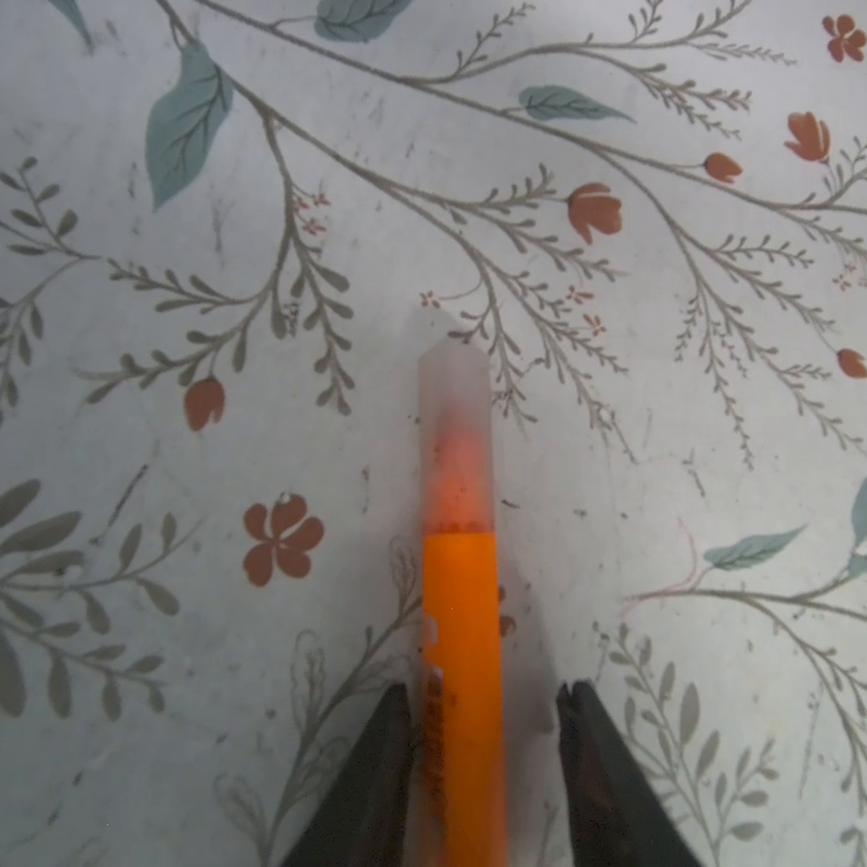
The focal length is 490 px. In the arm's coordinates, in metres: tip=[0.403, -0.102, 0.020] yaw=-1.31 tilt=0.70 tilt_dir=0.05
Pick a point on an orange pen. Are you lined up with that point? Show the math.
Orange pen: pixel (464, 712)
Where the gripper would land, going straight down: (483, 715)
Error right in the image ≈ -0.005 m
Error up in the image ≈ 0.002 m
Image right, in the arm's axes = (cos(yaw), sin(yaw)) = (cos(-1.31), sin(-1.31)) = (0.258, -0.966)
Image up, in the arm's axes = (-sin(yaw), cos(yaw)) = (0.966, 0.258)
Move = error right · image right + error up · image up = -0.005 · (0.258, -0.966) + 0.002 · (0.966, 0.258) = (0.001, 0.005) m
Goal = tip + move = (0.403, -0.102) + (0.001, 0.005) = (0.404, -0.097) m
Distance to move = √(0.001² + 0.005²) = 0.005 m
Lined up (within 0.02 m)? 0.005 < 0.02, so yes
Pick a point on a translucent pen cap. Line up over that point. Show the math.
Translucent pen cap: pixel (454, 368)
Where the gripper would land, going straight down: (483, 715)
Error right in the image ≈ -0.005 m
Error up in the image ≈ 0.068 m
Image right, in the arm's axes = (cos(yaw), sin(yaw)) = (cos(-1.31), sin(-1.31)) = (0.258, -0.966)
Image up, in the arm's axes = (-sin(yaw), cos(yaw)) = (0.966, 0.258)
Move = error right · image right + error up · image up = -0.005 · (0.258, -0.966) + 0.068 · (0.966, 0.258) = (0.064, 0.022) m
Goal = tip + move = (0.403, -0.102) + (0.064, 0.022) = (0.467, -0.080) m
Distance to move = √(0.064² + 0.022²) = 0.068 m
Lined up before the move (within 0.02 m)? 0.068 ≥ 0.02, so no
